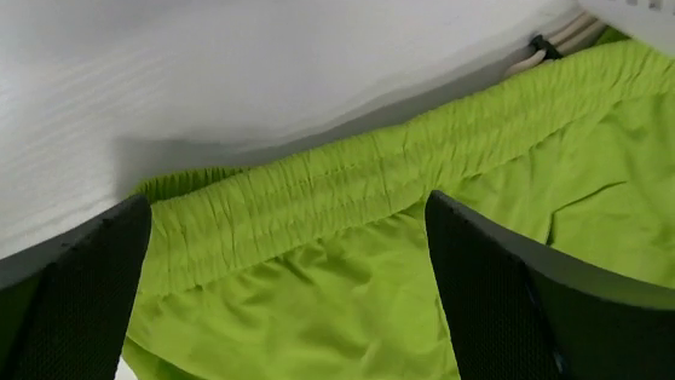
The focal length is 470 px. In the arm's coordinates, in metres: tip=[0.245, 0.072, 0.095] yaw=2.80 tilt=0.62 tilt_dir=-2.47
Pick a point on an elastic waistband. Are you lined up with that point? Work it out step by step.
Elastic waistband: pixel (224, 220)
Going straight down, the gripper lands at: (222, 122)
Gap right in the image ≈ -0.008 m
Gap up in the image ≈ -0.037 m
Image right, in the arm's axes = (cos(yaw), sin(yaw)) = (cos(2.80), sin(2.80)) = (-0.942, 0.335)
Image up, in the arm's axes = (-sin(yaw), cos(yaw)) = (-0.335, -0.942)
Move = gap right × image right + gap up × image up = -0.008 × (-0.942, 0.335) + (-0.037) × (-0.335, -0.942) = (0.020, 0.032) m
Target = tip + move = (0.245, 0.072) + (0.020, 0.032) = (0.265, 0.104) m
Distance to move = √(0.020² + 0.032²) = 0.038 m
Lined up (within 0.02 m)? 0.038 ≥ 0.02, so no
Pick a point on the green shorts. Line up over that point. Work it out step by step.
Green shorts: pixel (289, 316)
Going straight down, the gripper lands at: (222, 122)
Gap right in the image ≈ 0.022 m
Gap up in the image ≈ -0.097 m
Image right, in the arm's axes = (cos(yaw), sin(yaw)) = (cos(2.80), sin(2.80)) = (-0.942, 0.335)
Image up, in the arm's axes = (-sin(yaw), cos(yaw)) = (-0.335, -0.942)
Move = gap right × image right + gap up × image up = 0.022 × (-0.942, 0.335) + (-0.097) × (-0.335, -0.942) = (0.012, 0.099) m
Target = tip + move = (0.245, 0.072) + (0.012, 0.099) = (0.257, 0.171) m
Distance to move = √(0.012² + 0.099²) = 0.100 m
Already lined up (within 0.02 m)? 0.100 ≥ 0.02, so no
